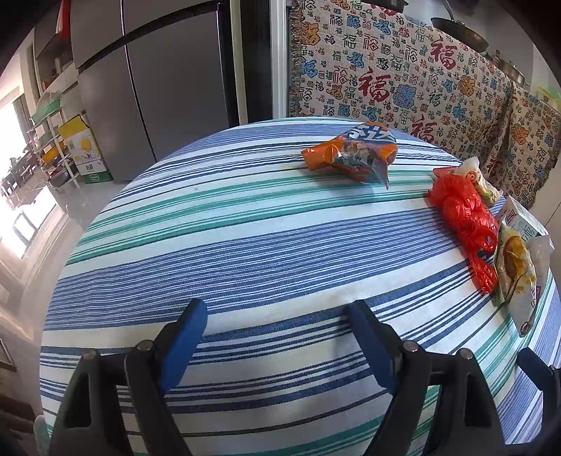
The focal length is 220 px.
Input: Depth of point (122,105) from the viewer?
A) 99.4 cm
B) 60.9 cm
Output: B)
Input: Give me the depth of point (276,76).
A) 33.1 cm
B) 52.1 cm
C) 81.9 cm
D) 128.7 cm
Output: B)
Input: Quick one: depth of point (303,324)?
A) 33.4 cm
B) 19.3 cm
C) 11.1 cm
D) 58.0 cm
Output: C)
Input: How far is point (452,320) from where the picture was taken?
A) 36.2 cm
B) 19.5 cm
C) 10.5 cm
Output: C)
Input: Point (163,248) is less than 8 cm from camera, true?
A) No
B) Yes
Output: A)
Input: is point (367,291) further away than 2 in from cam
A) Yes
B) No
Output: A)
